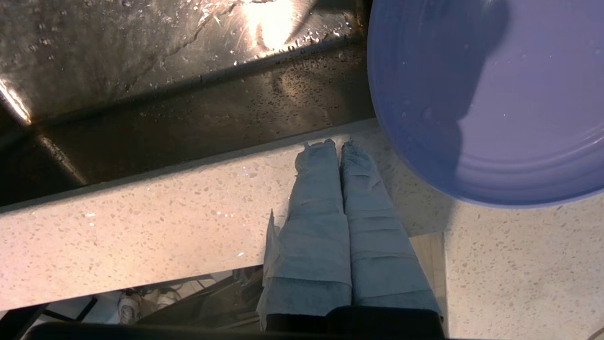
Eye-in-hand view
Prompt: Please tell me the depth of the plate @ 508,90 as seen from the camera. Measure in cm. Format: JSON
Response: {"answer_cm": 18.0}

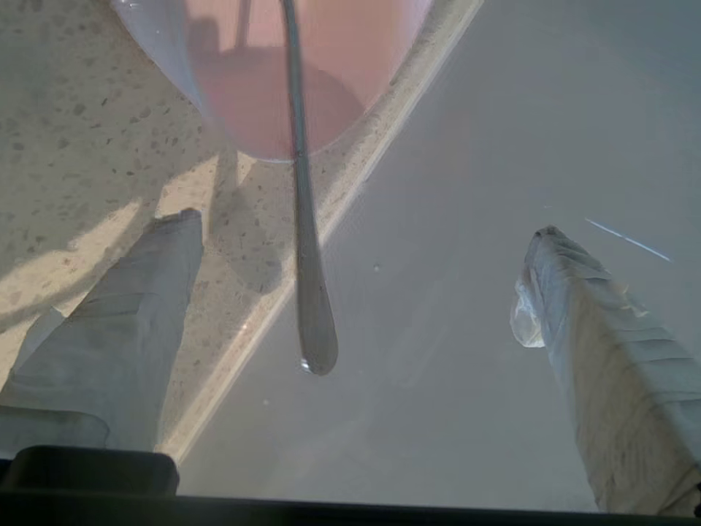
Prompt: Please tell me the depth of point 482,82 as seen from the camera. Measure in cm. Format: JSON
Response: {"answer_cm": 22.6}

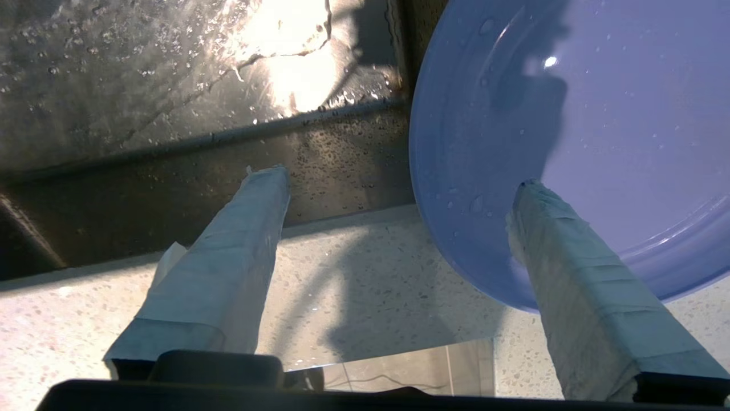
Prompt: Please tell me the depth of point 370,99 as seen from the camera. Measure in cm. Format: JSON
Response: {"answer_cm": 36.3}

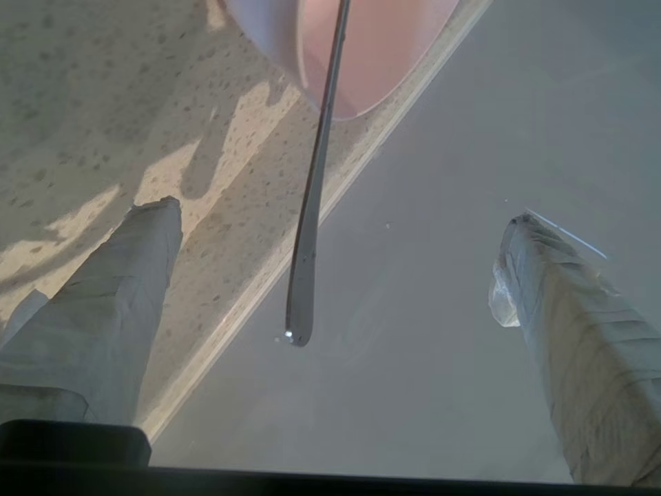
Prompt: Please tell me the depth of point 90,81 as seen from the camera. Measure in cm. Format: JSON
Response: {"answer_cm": 12.6}

